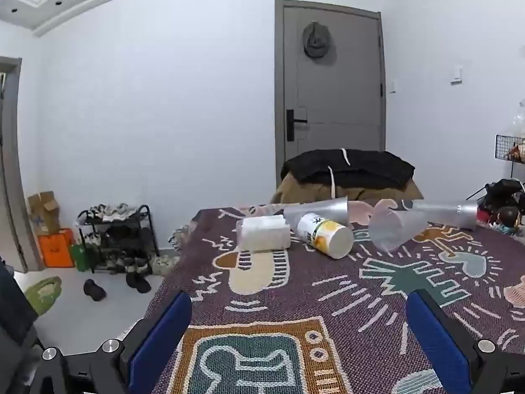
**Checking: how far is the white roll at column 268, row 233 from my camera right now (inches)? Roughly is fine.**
The estimated depth of the white roll at column 268, row 233 from the camera is 19 in.

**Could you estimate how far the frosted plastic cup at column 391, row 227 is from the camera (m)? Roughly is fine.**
Along the camera's viewing axis, the frosted plastic cup at column 391, row 227 is 0.48 m out.

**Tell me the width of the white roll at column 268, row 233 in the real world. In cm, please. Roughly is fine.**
Side to side, the width of the white roll at column 268, row 233 is about 7 cm.

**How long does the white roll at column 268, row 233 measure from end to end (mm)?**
Based on the photo, the length of the white roll at column 268, row 233 is estimated at 104 mm.

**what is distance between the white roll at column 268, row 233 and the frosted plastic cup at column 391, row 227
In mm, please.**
As the crow flies, the white roll at column 268, row 233 to the frosted plastic cup at column 391, row 227 is 241 mm.

